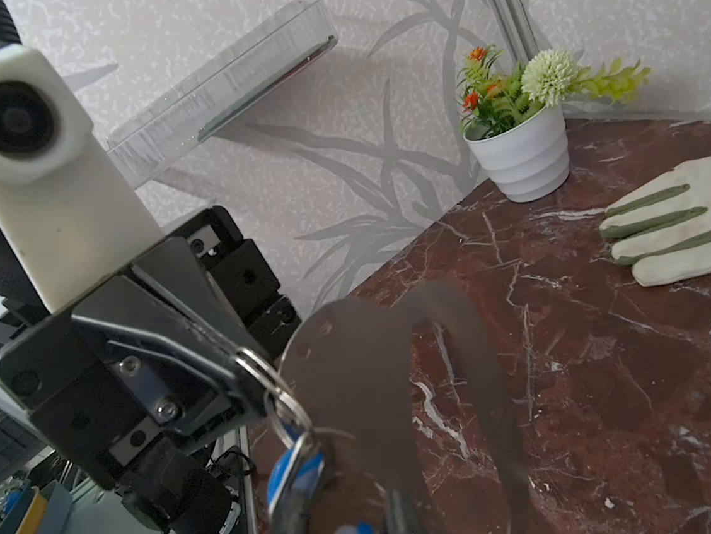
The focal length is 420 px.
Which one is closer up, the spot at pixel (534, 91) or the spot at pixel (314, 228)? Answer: It looks like the spot at pixel (534, 91) is nearer.
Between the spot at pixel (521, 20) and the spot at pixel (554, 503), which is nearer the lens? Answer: The spot at pixel (554, 503), it seems.
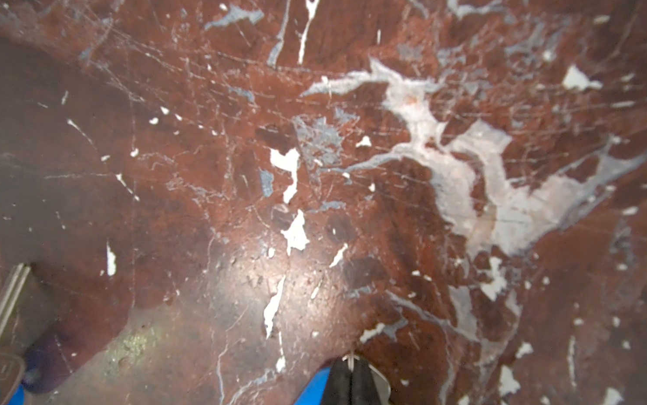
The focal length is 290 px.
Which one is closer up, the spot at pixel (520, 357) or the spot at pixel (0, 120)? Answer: It looks like the spot at pixel (520, 357) is nearer.
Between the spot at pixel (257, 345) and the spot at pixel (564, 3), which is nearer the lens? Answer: The spot at pixel (564, 3), it seems.
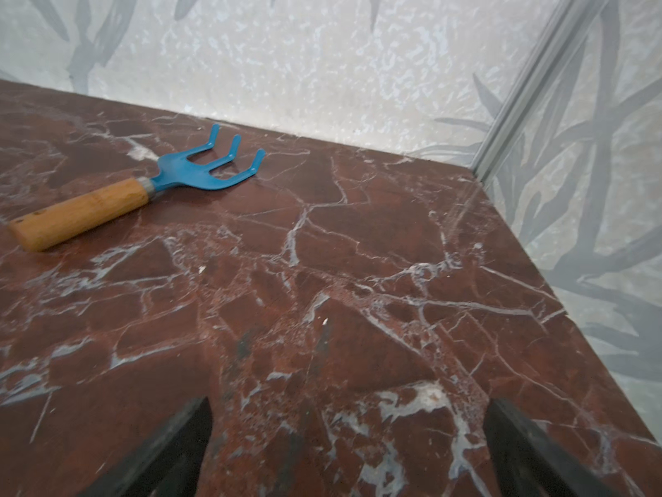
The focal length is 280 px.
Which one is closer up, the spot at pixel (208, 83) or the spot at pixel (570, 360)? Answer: It looks like the spot at pixel (570, 360) is nearer.
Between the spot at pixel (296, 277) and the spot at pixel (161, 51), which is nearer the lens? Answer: The spot at pixel (296, 277), it seems.
